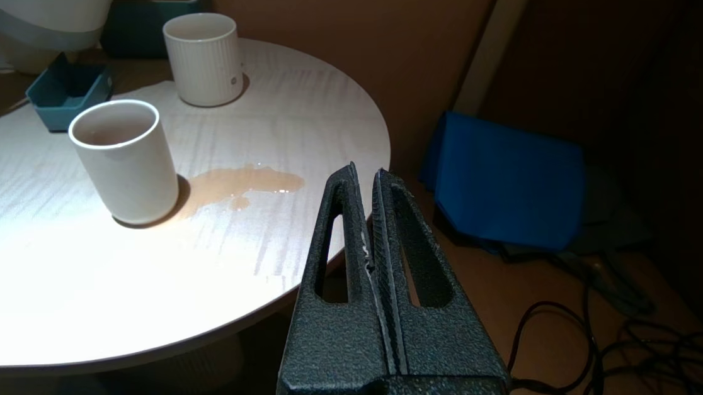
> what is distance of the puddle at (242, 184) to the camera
17.1 in
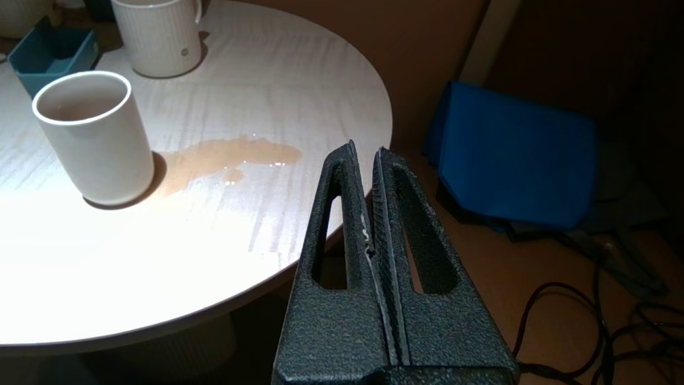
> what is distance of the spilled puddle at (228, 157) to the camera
17.1 in
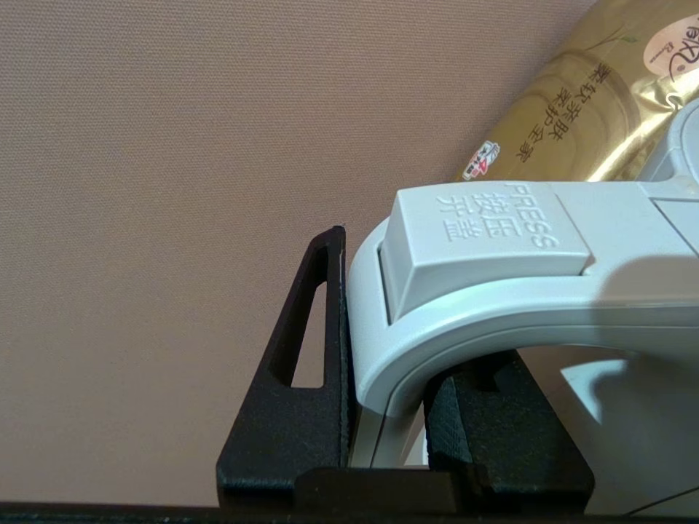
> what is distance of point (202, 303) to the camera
12.8 in
